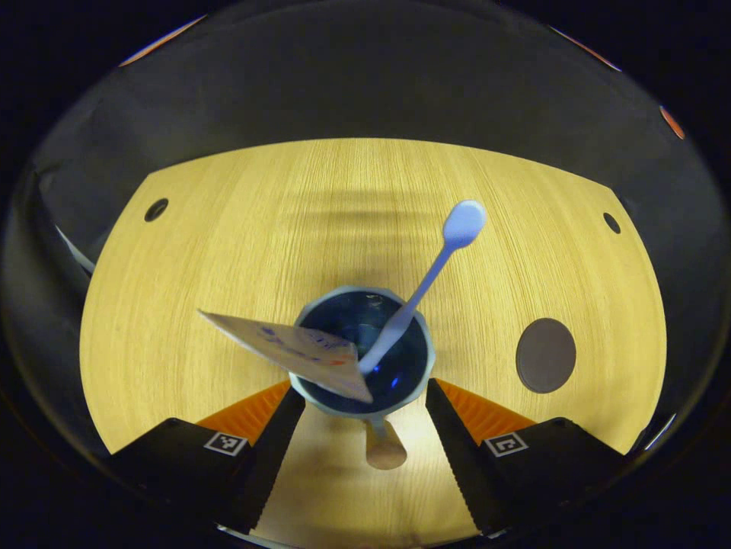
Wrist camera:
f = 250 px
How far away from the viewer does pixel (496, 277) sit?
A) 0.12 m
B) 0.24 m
B) 0.24 m
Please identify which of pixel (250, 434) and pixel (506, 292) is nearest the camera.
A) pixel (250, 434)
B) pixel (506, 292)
A) pixel (250, 434)
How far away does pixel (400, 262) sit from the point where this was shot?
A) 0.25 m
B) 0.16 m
A) 0.25 m
